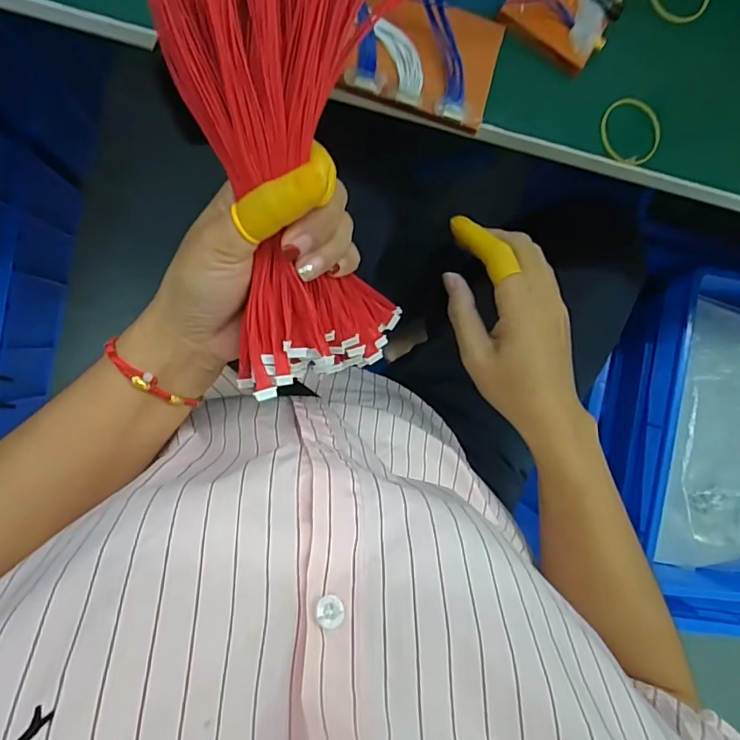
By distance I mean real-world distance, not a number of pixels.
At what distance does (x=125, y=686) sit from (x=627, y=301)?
57.9 cm

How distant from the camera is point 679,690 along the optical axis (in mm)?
352

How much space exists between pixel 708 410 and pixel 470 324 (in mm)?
535

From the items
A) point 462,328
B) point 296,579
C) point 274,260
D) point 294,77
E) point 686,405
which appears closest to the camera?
point 296,579

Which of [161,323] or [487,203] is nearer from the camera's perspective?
[161,323]

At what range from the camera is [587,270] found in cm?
60.5

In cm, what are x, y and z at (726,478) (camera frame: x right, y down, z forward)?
(51.2, 15.6, 71.3)

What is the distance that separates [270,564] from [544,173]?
1.989 feet

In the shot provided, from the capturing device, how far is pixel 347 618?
19.7cm

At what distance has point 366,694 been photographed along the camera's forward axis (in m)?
0.18

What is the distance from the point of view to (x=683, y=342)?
638 mm

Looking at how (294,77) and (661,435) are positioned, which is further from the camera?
(661,435)

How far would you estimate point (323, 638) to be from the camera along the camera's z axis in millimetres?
189

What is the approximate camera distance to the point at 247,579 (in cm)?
19.2

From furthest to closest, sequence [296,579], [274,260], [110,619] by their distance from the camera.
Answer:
[274,260] > [296,579] > [110,619]

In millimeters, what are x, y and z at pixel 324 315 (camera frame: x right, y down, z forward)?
(-26, -32, 286)

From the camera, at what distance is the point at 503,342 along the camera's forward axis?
0.34 metres

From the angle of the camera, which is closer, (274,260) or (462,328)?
(274,260)

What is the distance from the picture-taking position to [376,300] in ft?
1.05

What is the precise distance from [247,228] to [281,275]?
30 millimetres

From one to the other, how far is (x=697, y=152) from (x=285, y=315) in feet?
1.51

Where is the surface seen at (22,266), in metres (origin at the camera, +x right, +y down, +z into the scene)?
(-0.543, -0.162, 0.775)

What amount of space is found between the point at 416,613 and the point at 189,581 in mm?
89
